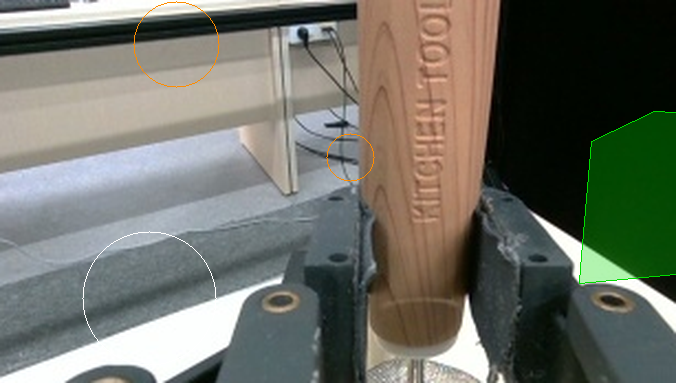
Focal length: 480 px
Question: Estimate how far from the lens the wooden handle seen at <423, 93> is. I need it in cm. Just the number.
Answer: 8.4

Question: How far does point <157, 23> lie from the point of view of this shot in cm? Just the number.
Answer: 99.4

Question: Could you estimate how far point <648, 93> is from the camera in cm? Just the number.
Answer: 95.6

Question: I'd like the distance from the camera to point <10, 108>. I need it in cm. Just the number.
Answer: 139.8

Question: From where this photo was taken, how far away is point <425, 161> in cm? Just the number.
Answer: 8.8

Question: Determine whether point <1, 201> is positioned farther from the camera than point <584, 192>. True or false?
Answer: True

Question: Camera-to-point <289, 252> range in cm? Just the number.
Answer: 167.0

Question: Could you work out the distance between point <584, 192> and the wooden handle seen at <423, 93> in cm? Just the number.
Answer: 123.4

